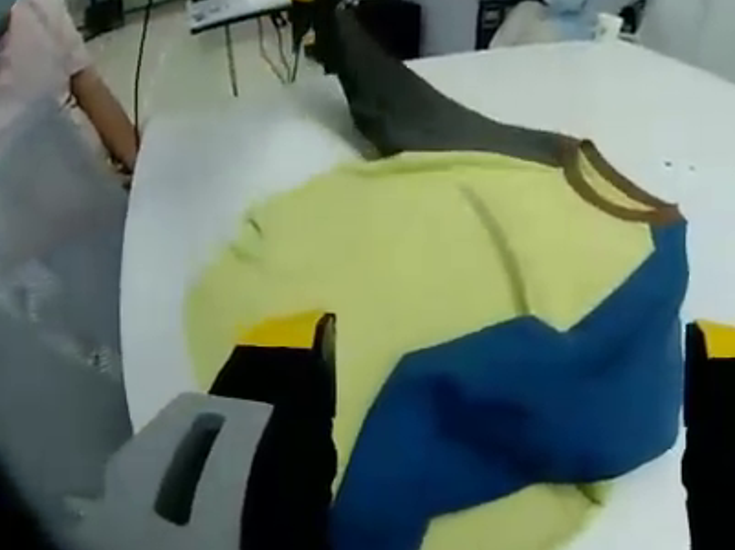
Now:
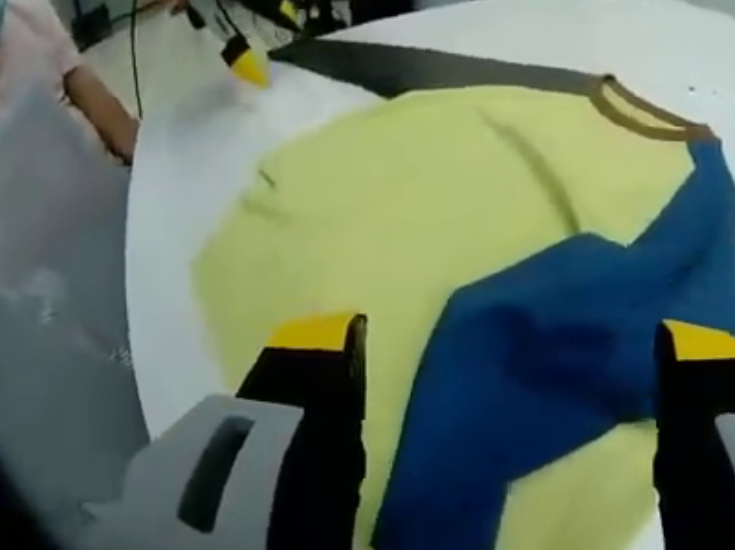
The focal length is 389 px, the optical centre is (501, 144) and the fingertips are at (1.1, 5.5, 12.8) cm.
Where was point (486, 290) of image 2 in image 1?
[430, 359]
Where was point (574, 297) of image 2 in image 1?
[502, 376]
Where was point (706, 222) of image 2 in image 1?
[645, 312]
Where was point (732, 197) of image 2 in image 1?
[681, 284]
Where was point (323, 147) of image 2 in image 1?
[308, 200]
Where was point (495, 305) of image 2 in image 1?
[435, 373]
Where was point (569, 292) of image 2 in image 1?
[499, 370]
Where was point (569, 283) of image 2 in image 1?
[500, 362]
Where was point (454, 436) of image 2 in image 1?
[390, 476]
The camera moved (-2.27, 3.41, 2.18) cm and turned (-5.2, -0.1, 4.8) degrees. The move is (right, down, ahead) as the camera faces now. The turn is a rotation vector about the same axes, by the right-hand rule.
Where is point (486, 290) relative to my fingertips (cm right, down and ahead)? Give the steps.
In image 1: (430, 359)
Lens distortion: too large to triangulate
Estimated depth: about 18.0 cm
Right of the camera: about -0.7 cm
Down from the camera: about 7.1 cm
From the fingertips = (right, down, depth) - fingertips = (-0.7, 7.1, 18.0) - (1.1, 5.5, 12.8) = (-1.8, 1.6, 5.2) cm
Between the fingers? no
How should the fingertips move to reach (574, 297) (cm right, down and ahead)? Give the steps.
In image 1: (502, 376)
Lens distortion: noticeable, but triangulation still works here
With the camera's turn undone = (502, 376) rotated by (5.2, 0.1, -4.8) degrees = (520, 330)
Parallax in x = 520 - 574 = -54 px
Pixels from centre = 520 - 501 = 19 px
Depth = (focal length * move right - pixels from centre * move ahead) / parallax = (389 * (-2.27) - 19 * 2.18) / (-54) = (-883.03 - 41.42) / (-54) = -924.45 / (-54) = 17.1 cm
Right of the camera: about 3.4 cm
Down from the camera: about 7.2 cm
From the fingertips = (right, down, depth) - fingertips = (3.4, 7.2, 17.1) - (1.1, 5.5, 12.8) = (2.3, 1.7, 4.3) cm
Between the fingers? no
